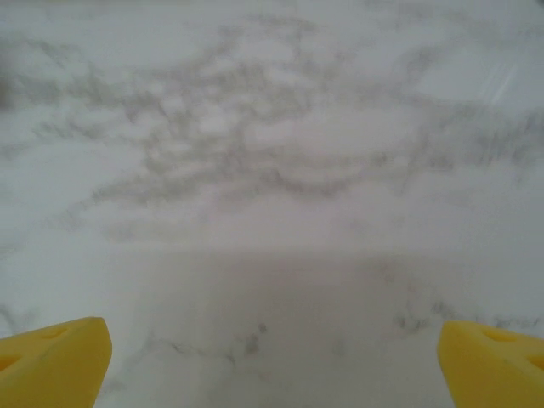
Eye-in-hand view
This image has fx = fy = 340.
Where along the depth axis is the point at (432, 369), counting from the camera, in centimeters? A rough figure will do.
15 cm, roughly.
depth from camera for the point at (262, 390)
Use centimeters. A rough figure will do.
That's 15 cm.
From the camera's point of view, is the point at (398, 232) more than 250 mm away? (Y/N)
N
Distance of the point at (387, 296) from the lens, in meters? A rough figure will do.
Maybe 0.17 m.
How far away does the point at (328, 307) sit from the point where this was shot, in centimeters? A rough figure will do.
Roughly 17 cm from the viewpoint.
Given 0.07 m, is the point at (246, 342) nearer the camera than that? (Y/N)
N
